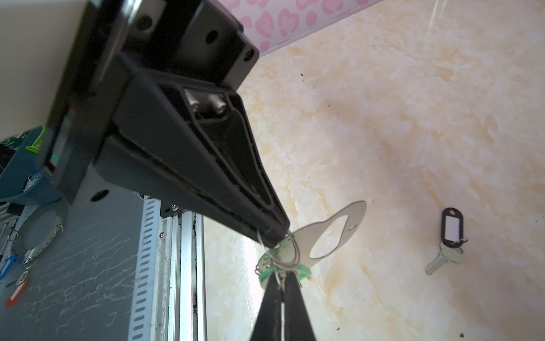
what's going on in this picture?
a black gripper is reaching over a marble-patterned surface with a key on a black tag and a flat grey piece with an oval hole on it.
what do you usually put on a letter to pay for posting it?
a postage stamp
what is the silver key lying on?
it's lying on a cream marble-patterned surface.
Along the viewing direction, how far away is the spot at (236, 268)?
Around 32.9 centimetres.
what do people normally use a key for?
it's used for locking and unlocking things like doors.
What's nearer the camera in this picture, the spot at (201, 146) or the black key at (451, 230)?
The spot at (201, 146).
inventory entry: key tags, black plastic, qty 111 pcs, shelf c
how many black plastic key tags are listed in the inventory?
the entry lists 111 pieces.
